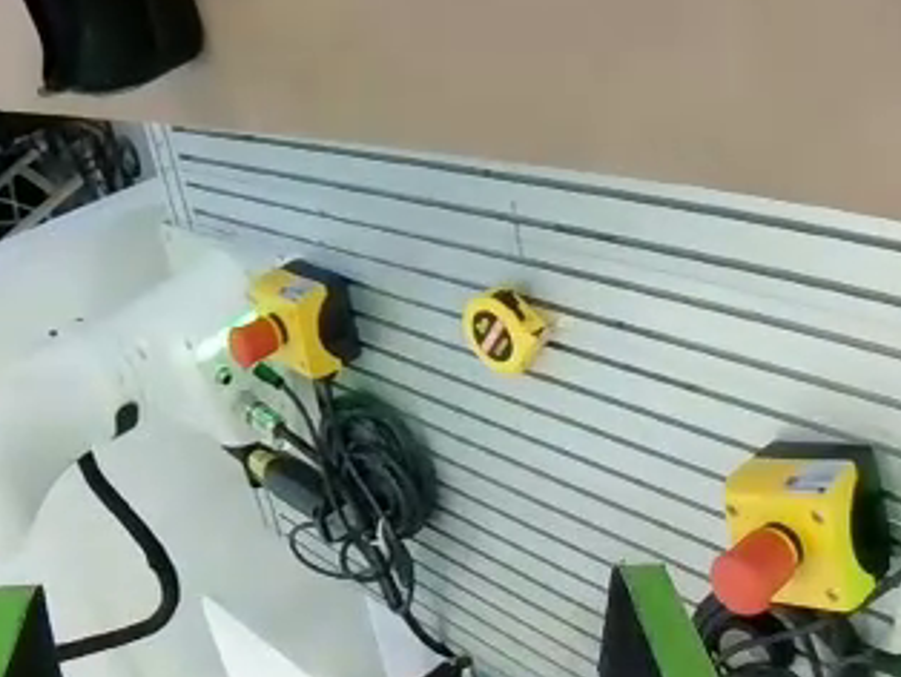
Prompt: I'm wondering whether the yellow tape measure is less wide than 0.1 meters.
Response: yes

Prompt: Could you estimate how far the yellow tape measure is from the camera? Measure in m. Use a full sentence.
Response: From the lens, the yellow tape measure is about 0.714 meters away.

